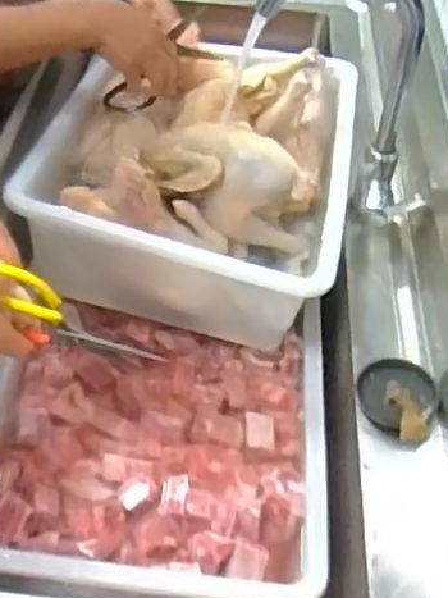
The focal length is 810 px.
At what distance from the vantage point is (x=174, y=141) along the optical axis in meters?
0.929

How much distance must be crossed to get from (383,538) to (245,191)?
0.391m

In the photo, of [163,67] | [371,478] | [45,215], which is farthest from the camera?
[163,67]

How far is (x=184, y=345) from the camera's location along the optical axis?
3.210ft

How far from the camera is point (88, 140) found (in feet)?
3.312

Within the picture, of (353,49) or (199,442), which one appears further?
(353,49)

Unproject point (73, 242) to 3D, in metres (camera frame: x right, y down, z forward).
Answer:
(-0.168, -0.063, 0.896)

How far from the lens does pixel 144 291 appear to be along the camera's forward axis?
919 millimetres

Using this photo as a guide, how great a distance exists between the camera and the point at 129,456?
2.939 feet

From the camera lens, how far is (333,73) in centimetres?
109.5

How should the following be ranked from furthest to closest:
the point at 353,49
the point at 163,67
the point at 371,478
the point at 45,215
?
the point at 353,49 > the point at 163,67 > the point at 45,215 > the point at 371,478

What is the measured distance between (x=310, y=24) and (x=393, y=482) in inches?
32.53

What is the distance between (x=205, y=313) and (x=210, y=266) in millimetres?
95

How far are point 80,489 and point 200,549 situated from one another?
0.140m

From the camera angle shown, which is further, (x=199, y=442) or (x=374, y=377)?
(x=199, y=442)

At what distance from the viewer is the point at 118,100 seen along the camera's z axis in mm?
1056

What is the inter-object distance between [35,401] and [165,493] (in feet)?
0.633

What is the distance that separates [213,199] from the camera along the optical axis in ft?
2.993

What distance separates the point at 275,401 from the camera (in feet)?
3.084

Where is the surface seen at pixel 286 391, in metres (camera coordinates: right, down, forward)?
(0.071, 0.105, 0.944)

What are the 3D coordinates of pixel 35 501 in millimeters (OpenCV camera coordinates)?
(-192, 205, 826)

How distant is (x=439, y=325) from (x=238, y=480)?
0.266m

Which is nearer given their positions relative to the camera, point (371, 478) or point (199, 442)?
point (371, 478)
